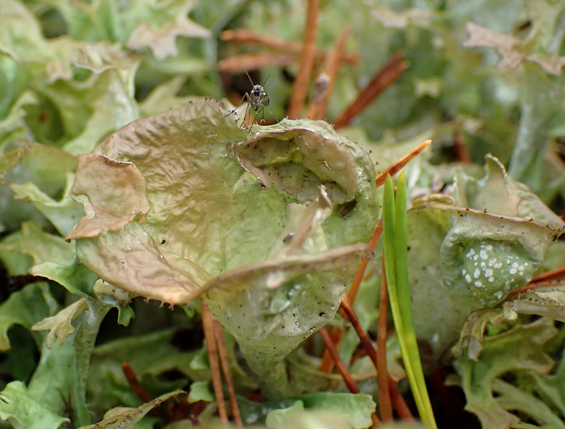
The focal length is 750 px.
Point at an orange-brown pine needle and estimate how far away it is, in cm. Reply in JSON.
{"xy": [383, 349], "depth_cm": 7.0}
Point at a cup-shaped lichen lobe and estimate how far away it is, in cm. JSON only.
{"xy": [239, 221], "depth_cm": 6.8}
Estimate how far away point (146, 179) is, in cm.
6.5
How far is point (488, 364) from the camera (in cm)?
7.2
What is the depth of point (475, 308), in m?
0.07
